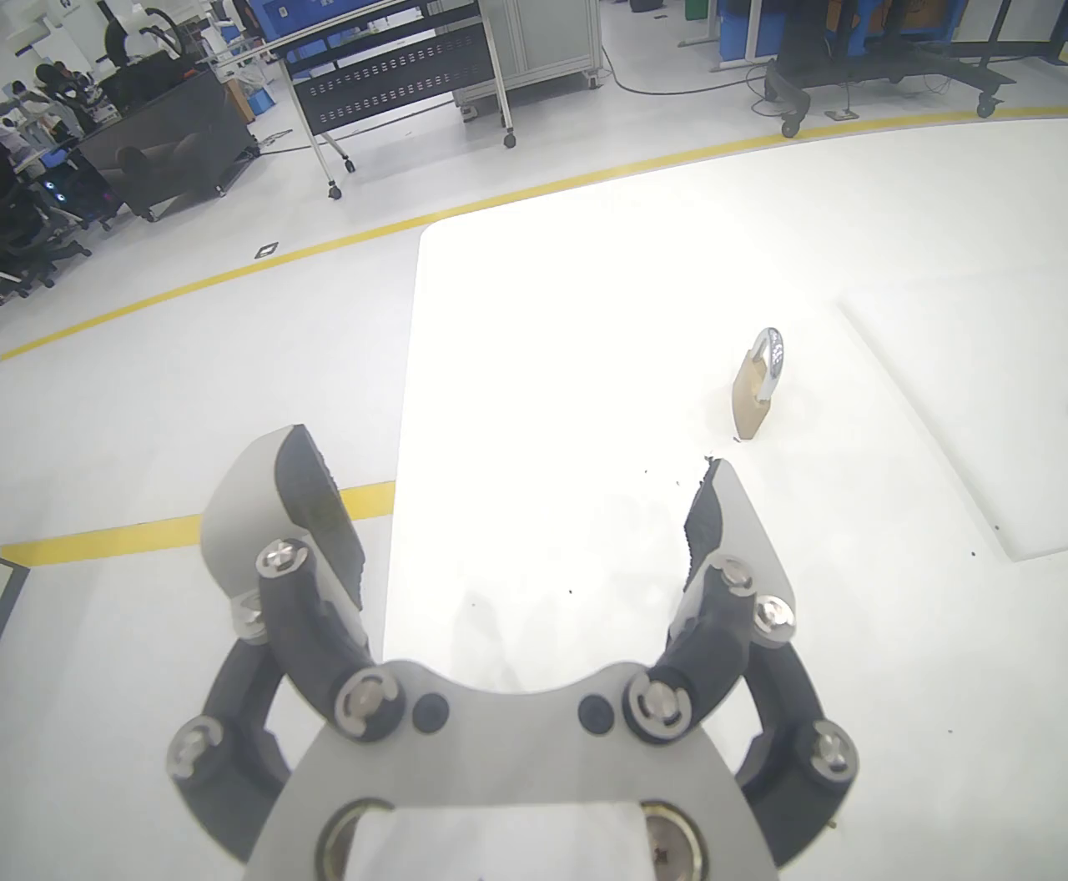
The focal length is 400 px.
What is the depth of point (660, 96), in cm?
220.5
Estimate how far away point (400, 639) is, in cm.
22.5
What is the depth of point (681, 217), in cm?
37.6
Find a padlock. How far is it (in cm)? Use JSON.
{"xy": [758, 390], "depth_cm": 22.6}
